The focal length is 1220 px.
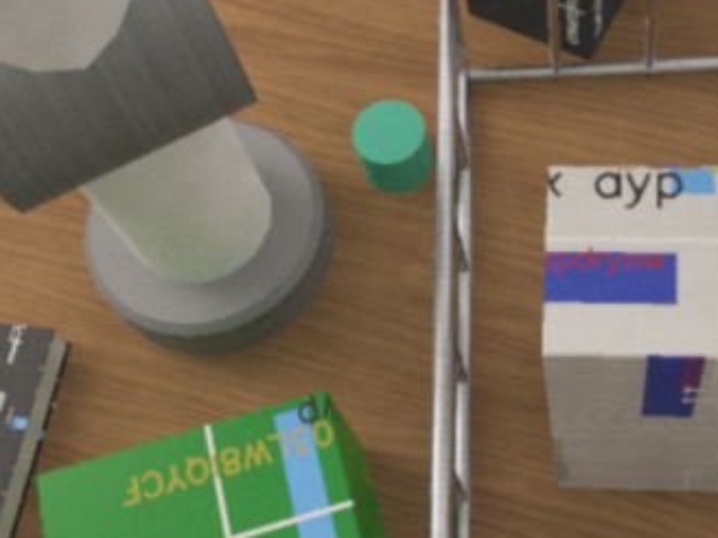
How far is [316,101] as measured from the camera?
62.7 cm

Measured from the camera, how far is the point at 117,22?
404mm

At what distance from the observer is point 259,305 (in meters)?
0.549

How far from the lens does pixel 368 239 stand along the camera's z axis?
590 millimetres

